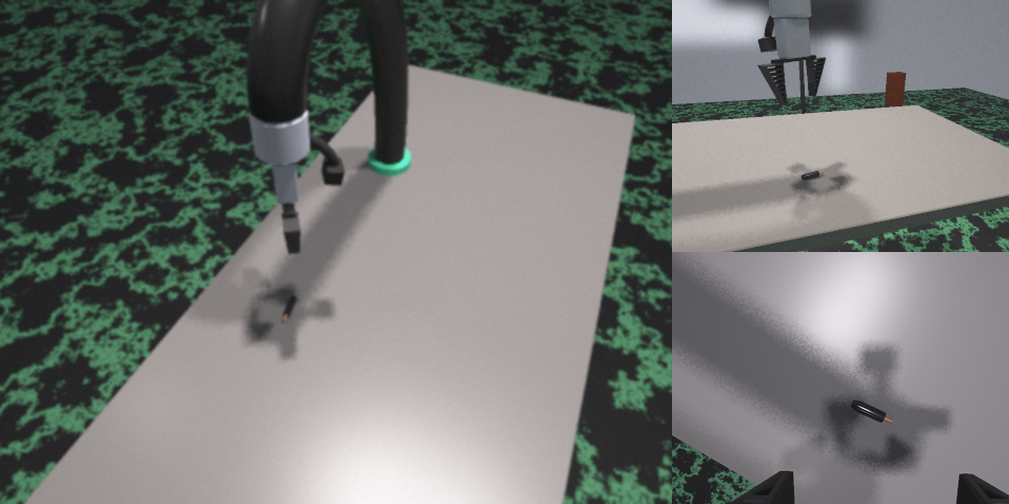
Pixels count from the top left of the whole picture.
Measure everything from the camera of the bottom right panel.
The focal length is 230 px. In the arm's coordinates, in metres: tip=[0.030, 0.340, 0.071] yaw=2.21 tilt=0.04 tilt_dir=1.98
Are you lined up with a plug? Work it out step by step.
Plug: at (870, 411)
Going straight down, the gripper lands at: (862, 395)
Offset right in the image ≈ 0.009 m
Offset up in the image ≈ -0.015 m
Image right, in the arm's axes = (cos(yaw), sin(yaw)) = (cos(2.21), sin(2.21)) = (-0.597, 0.803)
Image up, in the arm's axes = (-sin(yaw), cos(yaw)) = (-0.803, -0.597)
Move = offset right · image right + offset up · image up = 0.009 · (-0.597, 0.803) + (-0.015) · (-0.803, -0.597) = (0.007, 0.016) m
New position = tip + move = (0.030, 0.340) + (0.007, 0.016) = (0.037, 0.356) m
Distance to move = √(0.007² + 0.016²) = 0.017 m
Lined up (within 0.02 m)? 0.017 < 0.02, so yes
